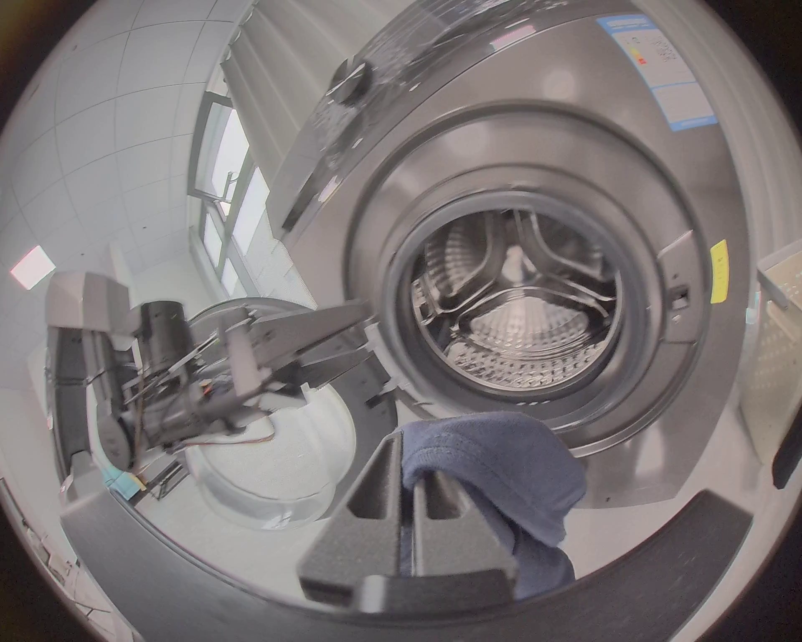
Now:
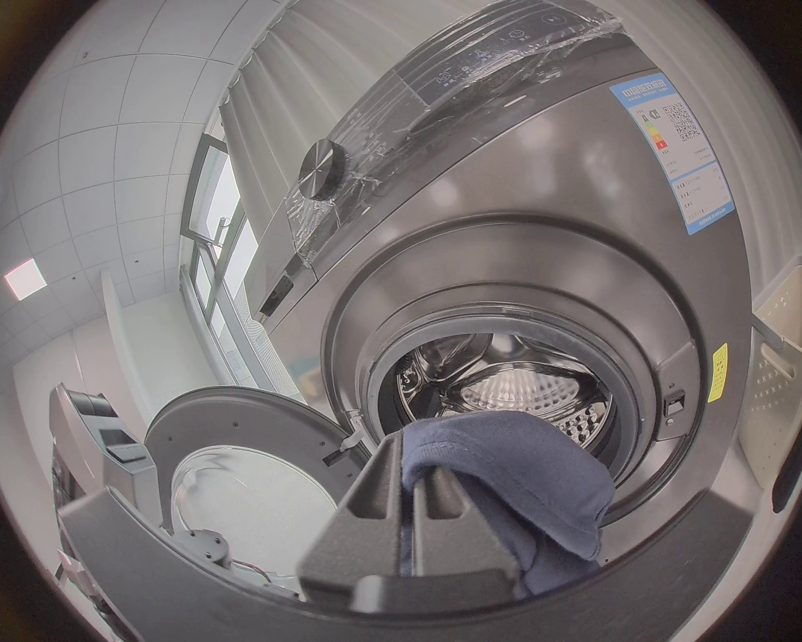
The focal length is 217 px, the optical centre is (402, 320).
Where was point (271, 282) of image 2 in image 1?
[295, 192]
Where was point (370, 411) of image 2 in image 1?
[387, 316]
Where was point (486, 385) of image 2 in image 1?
[496, 316]
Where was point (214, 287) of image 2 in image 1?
[225, 243]
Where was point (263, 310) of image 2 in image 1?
[285, 225]
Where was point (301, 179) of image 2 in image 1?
[332, 88]
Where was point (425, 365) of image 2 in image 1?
[437, 295]
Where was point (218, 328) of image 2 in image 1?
[230, 284]
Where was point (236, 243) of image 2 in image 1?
[245, 195]
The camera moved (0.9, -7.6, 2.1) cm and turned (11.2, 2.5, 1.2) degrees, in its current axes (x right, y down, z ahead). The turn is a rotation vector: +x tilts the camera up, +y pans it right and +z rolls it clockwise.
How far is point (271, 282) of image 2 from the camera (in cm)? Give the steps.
In image 1: (295, 192)
Lens distortion: too large to triangulate
Depth ≈ 27.1 cm
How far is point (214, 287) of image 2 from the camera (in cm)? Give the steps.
In image 1: (225, 243)
Lens distortion: too large to triangulate
Depth ≈ 217.0 cm
